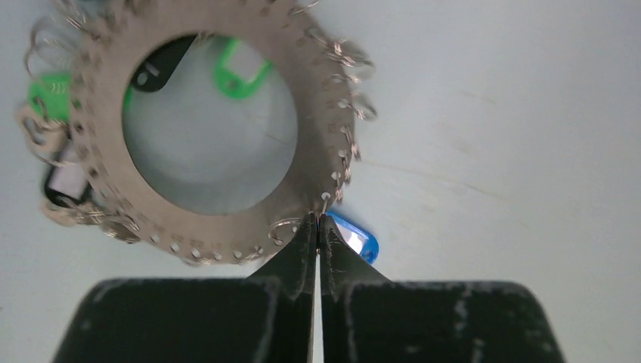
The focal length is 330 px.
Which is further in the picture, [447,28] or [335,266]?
[447,28]

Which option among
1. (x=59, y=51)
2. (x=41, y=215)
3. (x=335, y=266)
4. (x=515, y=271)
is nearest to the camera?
(x=335, y=266)

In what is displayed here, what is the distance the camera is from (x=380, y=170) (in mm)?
184

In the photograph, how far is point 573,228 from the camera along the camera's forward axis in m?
0.199

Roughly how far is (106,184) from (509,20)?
224 millimetres

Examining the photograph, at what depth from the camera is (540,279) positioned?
20.8cm

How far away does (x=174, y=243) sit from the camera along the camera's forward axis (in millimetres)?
174

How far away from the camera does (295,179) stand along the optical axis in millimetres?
172

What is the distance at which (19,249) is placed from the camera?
7.31 inches

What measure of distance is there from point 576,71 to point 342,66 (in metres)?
0.129

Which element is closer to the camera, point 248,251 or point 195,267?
point 248,251

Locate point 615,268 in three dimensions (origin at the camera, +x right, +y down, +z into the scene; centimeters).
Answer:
(19.0, 5.6, 20.9)

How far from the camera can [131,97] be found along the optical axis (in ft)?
0.548

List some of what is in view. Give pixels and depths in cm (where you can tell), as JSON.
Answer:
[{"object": "dark-headed key", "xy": [159, 68], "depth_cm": 15.9}, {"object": "green-headed key", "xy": [243, 72], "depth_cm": 16.4}, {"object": "keyring", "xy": [220, 235]}, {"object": "blue-headed key", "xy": [355, 238], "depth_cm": 19.0}]

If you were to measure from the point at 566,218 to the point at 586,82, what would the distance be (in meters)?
0.080

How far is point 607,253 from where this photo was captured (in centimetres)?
20.5

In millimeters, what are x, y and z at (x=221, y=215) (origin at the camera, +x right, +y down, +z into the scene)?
(-56, 18, 178)

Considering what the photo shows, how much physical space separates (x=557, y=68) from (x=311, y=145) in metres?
0.139
